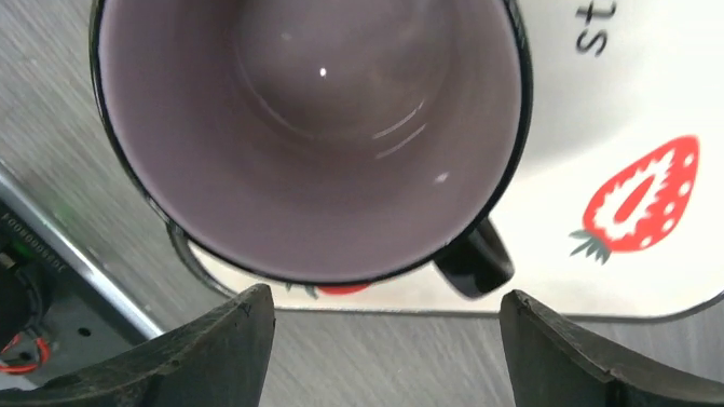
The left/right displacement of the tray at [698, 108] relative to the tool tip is 5 in right.
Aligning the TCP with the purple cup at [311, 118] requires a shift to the left.
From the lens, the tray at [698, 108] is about 7 in away.
